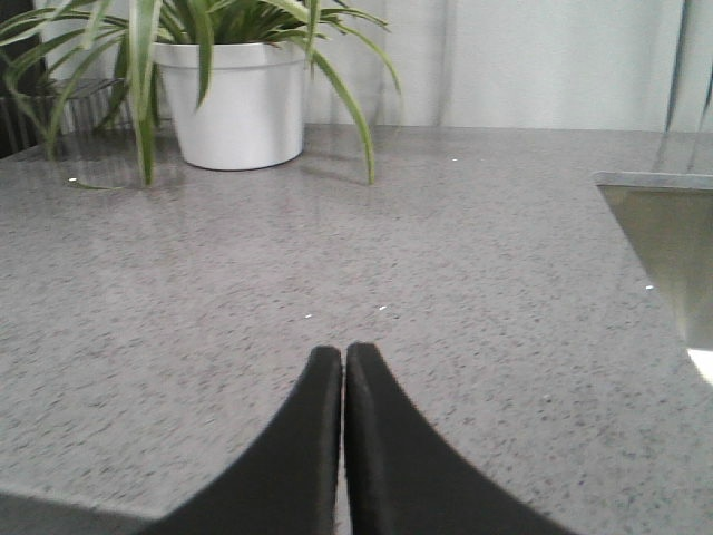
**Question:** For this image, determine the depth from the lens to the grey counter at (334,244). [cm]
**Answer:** 41 cm

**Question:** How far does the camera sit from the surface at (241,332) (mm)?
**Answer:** 299 mm

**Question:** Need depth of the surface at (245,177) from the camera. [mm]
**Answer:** 551 mm

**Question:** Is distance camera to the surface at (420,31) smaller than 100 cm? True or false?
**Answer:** True

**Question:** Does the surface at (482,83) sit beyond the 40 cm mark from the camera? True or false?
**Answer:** True

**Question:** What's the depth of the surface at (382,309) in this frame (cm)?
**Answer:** 32 cm

